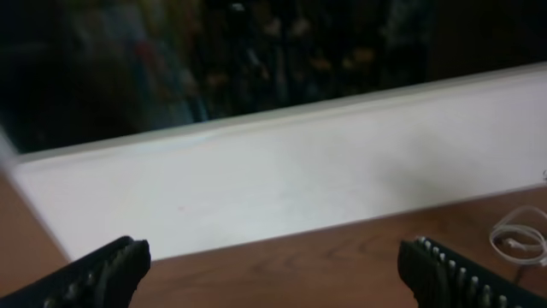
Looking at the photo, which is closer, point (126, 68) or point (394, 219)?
point (126, 68)

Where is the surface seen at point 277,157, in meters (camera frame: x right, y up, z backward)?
(0.005, -0.009, -0.718)

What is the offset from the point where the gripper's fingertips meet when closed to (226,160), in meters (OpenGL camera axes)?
(-0.124, 0.019, -0.607)

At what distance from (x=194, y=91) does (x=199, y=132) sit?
9.9 centimetres

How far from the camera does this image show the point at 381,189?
810 mm

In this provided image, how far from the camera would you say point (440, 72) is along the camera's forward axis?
72.9 centimetres

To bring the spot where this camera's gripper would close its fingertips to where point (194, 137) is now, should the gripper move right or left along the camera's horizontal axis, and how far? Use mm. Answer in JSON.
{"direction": "left", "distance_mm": 195}

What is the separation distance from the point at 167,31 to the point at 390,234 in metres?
0.776

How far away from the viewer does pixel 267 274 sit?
0.733m

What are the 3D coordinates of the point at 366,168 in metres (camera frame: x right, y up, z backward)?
(0.251, -0.040, -0.769)

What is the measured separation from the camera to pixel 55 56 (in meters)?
0.594

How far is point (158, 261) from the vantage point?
82.1cm

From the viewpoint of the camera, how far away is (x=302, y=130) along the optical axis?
69.1cm

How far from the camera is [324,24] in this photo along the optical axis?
64.0cm

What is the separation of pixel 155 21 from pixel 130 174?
1.196 ft

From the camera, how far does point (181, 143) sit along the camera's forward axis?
0.671 meters

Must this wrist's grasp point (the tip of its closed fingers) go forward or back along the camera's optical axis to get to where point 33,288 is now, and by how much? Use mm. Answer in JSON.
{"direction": "back", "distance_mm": 35}

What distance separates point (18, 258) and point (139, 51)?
1.824 feet

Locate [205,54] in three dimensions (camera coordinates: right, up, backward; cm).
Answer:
(-16.0, 22.9, -63.4)

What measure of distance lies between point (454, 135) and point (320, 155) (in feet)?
1.239

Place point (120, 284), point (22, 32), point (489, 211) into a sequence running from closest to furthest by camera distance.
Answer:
point (120, 284)
point (22, 32)
point (489, 211)

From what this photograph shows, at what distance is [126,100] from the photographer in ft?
2.151

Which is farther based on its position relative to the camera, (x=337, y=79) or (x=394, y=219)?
(x=394, y=219)

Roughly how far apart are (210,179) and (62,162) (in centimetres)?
34.9

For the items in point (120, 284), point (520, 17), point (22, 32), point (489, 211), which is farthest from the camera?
point (489, 211)

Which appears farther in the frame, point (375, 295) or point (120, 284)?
point (375, 295)

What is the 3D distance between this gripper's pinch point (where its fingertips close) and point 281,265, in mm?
706
